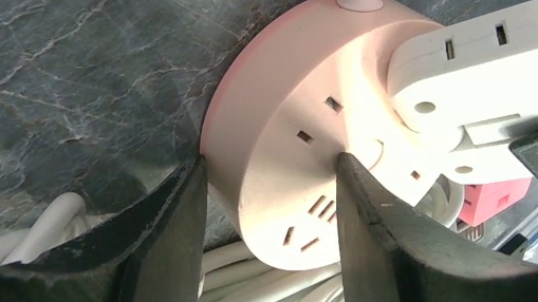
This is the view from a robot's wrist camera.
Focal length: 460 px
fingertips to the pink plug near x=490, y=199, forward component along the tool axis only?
55 millimetres.
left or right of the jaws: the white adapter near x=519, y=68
Right.
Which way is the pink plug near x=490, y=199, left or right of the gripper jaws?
Right.
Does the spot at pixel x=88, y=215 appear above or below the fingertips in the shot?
Below.
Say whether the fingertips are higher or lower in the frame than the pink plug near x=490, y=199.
Higher.
